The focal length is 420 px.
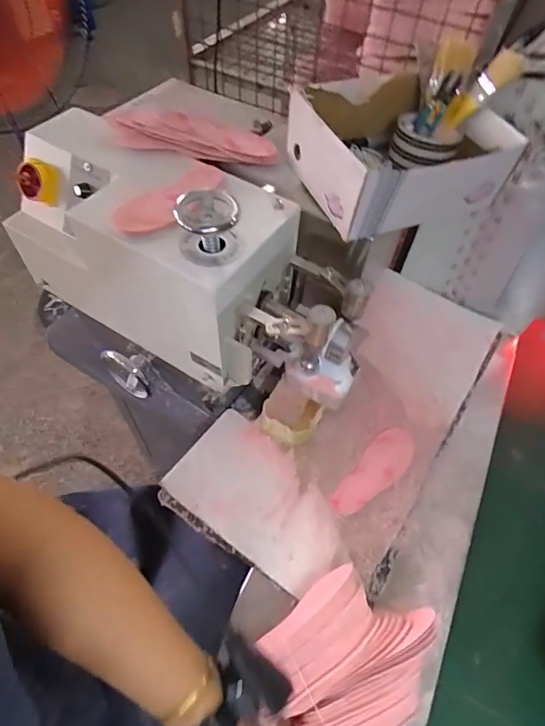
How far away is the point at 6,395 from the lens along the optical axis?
143.0cm

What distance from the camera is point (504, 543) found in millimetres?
583

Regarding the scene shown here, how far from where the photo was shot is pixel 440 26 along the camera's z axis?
0.653 metres

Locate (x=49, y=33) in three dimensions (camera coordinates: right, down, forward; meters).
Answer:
(-0.572, -0.846, 1.091)

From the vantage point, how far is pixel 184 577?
534 mm

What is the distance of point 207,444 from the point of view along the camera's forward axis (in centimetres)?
61.1

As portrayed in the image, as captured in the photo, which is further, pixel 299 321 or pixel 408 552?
pixel 408 552

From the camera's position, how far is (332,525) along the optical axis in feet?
1.852

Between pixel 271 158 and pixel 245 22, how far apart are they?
0.708 metres

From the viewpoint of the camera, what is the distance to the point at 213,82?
910mm

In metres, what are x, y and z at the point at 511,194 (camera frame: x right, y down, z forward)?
(0.342, -0.240, 0.604)

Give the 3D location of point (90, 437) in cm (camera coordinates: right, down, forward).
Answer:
(-58.9, 24.2, 137.8)

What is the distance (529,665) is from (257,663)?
0.368 m

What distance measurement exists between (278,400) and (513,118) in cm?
50.7

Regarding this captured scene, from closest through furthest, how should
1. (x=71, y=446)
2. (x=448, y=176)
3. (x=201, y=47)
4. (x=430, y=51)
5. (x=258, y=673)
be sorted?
1. (x=258, y=673)
2. (x=448, y=176)
3. (x=430, y=51)
4. (x=201, y=47)
5. (x=71, y=446)

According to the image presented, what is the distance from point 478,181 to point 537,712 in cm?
61.9

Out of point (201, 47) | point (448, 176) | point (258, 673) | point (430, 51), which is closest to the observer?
point (258, 673)

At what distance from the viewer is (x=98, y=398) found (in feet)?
4.627

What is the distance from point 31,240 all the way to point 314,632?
62.6 cm

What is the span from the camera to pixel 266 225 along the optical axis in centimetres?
48.4

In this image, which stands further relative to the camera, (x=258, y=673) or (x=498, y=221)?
(x=498, y=221)

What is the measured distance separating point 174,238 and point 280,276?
16.2 cm

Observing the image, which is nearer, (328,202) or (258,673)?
(258,673)
